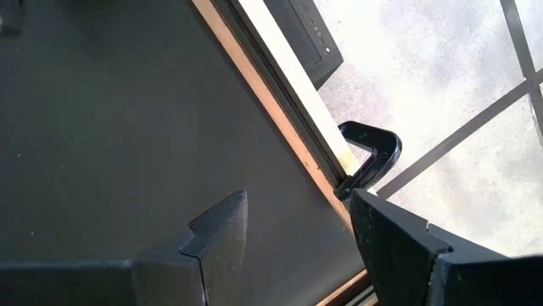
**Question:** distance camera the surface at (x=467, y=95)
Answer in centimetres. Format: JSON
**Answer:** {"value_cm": 138.4}

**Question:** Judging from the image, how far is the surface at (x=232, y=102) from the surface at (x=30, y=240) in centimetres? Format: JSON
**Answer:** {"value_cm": 24.7}

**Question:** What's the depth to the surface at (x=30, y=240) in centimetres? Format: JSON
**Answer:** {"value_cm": 27.4}

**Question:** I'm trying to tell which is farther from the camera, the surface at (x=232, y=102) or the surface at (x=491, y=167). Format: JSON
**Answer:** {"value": "surface at (x=491, y=167)"}

